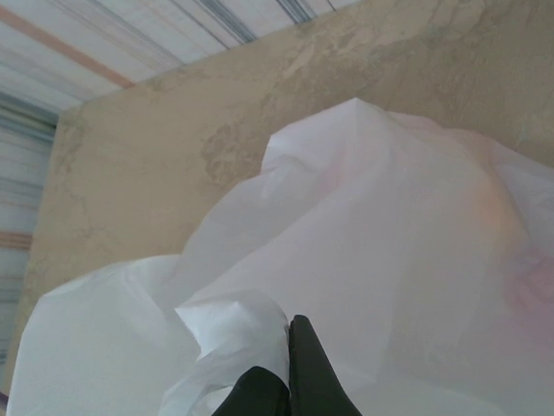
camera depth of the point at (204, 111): 52.5 cm
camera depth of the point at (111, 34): 52.0 cm
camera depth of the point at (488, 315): 27.4 cm
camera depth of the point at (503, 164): 27.8 cm
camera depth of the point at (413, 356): 28.9 cm
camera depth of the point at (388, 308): 30.5 cm
